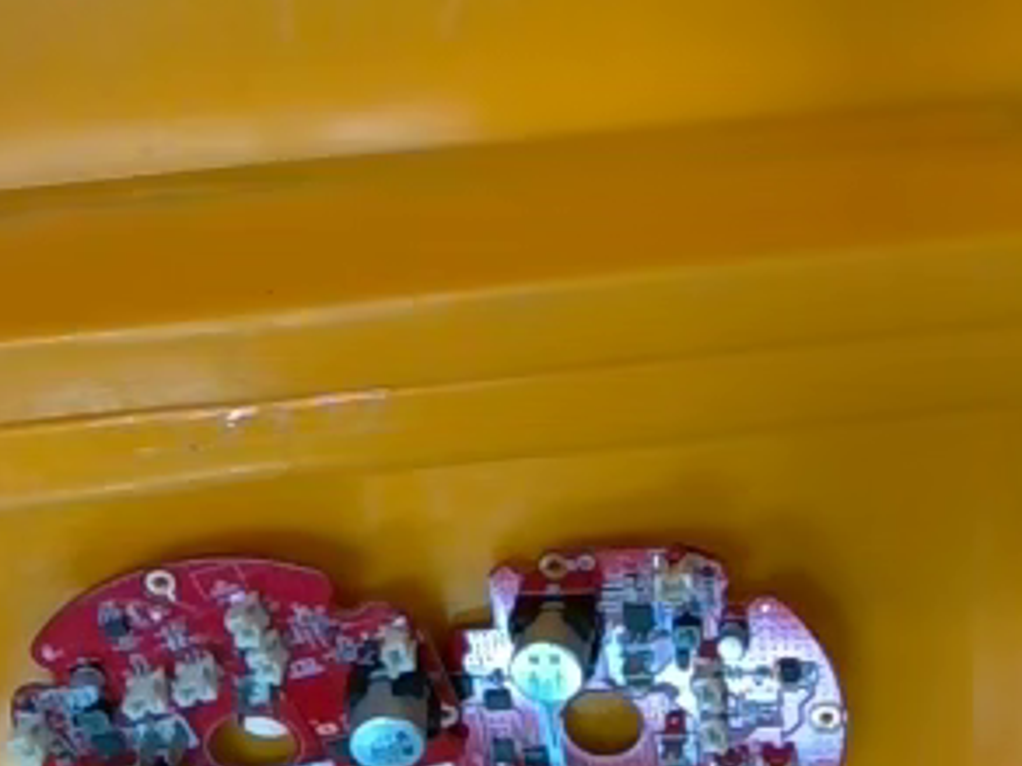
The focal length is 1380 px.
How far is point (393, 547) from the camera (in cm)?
29.7
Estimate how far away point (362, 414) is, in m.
0.218
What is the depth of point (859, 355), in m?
0.219
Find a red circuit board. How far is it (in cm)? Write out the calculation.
Location: (246, 690)
Edge pixels: (11, 713), (452, 691)
Apparent size = √((452 − 11)² + (713 − 691)²) = 442 px
Actual size ≈ 9.3 cm
Depth = focal length × actual size / apparent size = 1380 × 9.3 / 442 = 29.0 cm
